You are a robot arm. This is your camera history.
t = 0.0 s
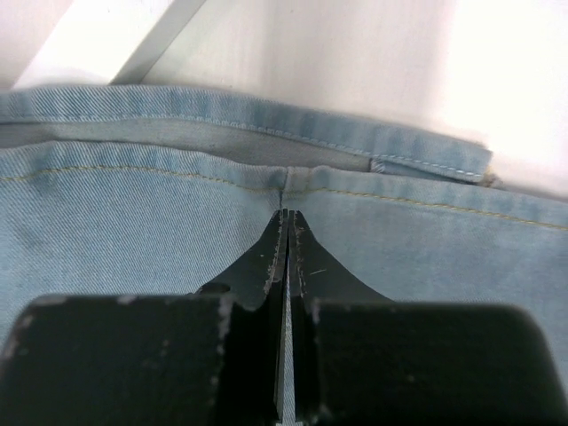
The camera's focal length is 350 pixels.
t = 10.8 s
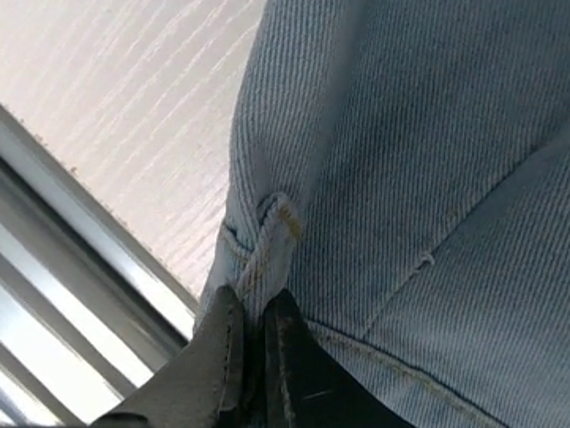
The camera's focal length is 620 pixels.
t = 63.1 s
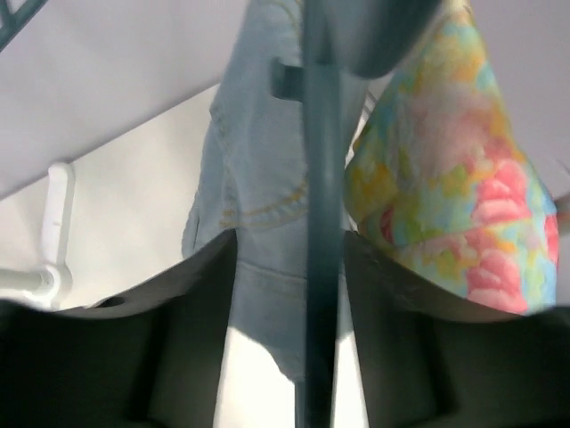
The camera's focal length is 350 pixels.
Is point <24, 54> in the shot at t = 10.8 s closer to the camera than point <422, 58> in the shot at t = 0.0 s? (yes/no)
No.

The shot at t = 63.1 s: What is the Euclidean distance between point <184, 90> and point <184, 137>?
Roughly 10.4 centimeters.

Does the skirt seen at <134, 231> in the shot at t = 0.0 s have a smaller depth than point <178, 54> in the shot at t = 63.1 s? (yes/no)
Yes.

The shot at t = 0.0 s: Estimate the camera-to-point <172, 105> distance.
Roughly 15.2 centimeters.

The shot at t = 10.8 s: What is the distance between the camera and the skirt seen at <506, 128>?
Roughly 15.6 centimeters.

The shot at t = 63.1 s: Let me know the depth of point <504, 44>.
Roughly 37.3 centimeters.

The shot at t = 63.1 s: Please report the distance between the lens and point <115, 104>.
Roughly 48.4 centimeters.

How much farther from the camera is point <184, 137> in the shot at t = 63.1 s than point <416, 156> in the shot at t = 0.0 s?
46.5 centimeters.

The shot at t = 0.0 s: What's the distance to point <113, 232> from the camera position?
Roughly 15.6 centimeters.

